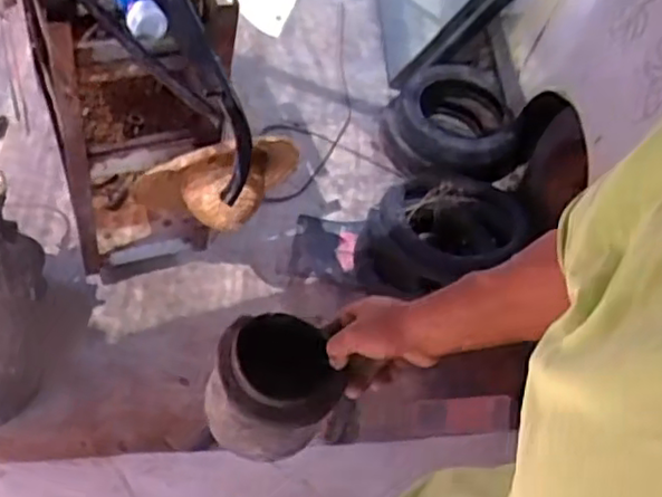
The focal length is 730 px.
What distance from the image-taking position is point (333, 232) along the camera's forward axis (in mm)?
2179

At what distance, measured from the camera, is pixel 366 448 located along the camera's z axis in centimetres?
146.8

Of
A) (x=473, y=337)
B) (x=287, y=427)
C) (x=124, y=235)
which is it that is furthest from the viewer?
(x=124, y=235)

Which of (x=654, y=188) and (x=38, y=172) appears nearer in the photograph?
(x=654, y=188)

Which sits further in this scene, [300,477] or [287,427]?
[300,477]

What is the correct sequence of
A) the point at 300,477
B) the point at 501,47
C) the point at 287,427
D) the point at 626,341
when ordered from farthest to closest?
the point at 501,47
the point at 300,477
the point at 287,427
the point at 626,341

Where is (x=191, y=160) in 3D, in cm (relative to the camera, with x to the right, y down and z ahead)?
(-27.7, -17.5, 143.6)

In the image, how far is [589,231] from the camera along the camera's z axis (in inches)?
14.22

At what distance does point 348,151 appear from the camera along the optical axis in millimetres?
2372

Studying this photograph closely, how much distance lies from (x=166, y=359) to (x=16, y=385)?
357mm

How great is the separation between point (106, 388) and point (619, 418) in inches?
63.22

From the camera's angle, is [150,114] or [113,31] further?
[150,114]

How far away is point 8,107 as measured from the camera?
2.165 meters

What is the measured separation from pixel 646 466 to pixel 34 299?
170.3 centimetres

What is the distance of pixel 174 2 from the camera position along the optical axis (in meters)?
1.269

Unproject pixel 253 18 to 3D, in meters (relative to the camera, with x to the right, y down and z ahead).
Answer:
(-0.293, -0.867, 2.742)

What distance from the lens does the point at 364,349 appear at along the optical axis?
0.723 meters

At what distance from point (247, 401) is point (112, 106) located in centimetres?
101.1

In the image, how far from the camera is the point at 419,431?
5.567 ft

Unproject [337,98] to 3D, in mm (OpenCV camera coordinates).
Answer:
(20, -517, 2538)

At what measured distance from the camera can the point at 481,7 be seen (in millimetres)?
2366

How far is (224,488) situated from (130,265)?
0.698 m

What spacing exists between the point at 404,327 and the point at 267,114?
1839 mm
